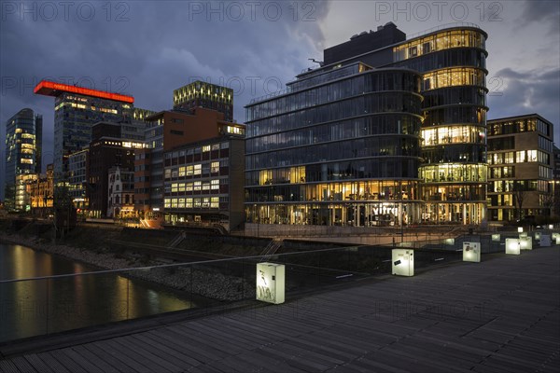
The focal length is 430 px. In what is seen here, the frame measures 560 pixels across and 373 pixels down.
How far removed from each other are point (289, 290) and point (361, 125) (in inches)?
2567

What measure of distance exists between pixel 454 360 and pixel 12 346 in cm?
999

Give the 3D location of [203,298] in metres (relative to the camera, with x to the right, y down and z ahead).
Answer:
(-2.65, 3.86, 14.69)

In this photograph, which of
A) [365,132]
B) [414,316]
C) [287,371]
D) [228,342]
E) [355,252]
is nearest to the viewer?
[287,371]

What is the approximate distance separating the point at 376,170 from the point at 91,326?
68.2 metres

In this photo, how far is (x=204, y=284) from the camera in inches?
872

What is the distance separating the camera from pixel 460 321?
12766 mm

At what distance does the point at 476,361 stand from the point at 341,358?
9.75 feet

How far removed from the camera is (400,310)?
14.0 meters

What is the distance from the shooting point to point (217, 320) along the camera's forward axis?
1243 cm

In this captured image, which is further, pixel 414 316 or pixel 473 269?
pixel 473 269

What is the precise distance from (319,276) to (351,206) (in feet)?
196

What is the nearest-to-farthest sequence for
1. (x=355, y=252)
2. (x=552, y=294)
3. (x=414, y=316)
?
(x=414, y=316), (x=552, y=294), (x=355, y=252)

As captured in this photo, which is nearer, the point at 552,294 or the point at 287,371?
the point at 287,371

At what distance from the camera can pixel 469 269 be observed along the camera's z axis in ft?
78.4

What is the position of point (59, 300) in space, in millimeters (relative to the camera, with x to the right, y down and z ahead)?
(-6490, 3361, 12570)

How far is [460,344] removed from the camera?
1056 centimetres

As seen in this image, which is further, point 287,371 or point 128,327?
point 128,327

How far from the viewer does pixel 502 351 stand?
33.2 ft

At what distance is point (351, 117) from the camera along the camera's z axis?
79.7 m

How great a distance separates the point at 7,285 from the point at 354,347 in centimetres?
906

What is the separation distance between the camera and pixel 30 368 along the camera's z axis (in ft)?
28.2

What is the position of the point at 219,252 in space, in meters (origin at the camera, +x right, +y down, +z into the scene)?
(-9.14, 9.99, 64.94)
